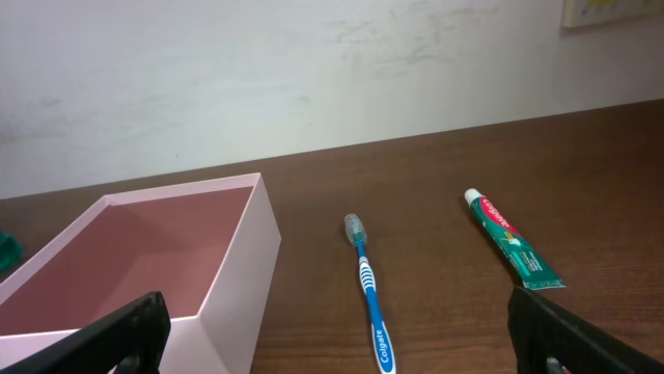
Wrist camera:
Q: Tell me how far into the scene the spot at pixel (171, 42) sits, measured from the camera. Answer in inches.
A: about 21.5in
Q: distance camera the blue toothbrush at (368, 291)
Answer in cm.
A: about 30.0cm
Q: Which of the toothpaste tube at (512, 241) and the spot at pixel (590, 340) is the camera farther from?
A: the toothpaste tube at (512, 241)
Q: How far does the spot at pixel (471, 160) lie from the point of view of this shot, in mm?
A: about 494mm
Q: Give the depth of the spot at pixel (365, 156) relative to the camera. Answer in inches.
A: about 22.5in
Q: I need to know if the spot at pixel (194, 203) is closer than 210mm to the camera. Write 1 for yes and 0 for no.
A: 0
